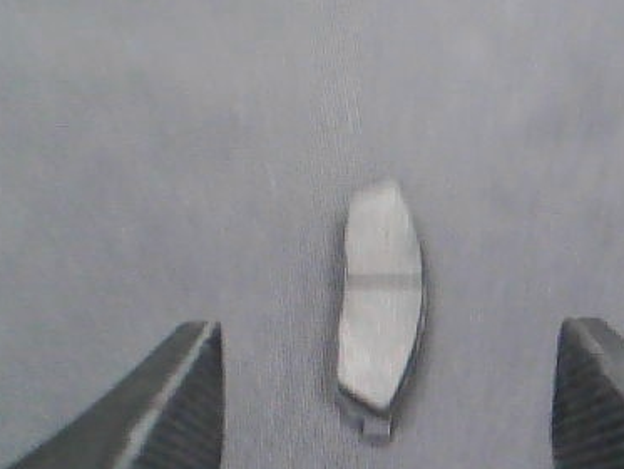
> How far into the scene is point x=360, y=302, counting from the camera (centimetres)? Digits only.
35.8
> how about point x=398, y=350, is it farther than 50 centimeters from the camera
no
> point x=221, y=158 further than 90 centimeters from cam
no
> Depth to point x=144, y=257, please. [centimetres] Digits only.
38.8
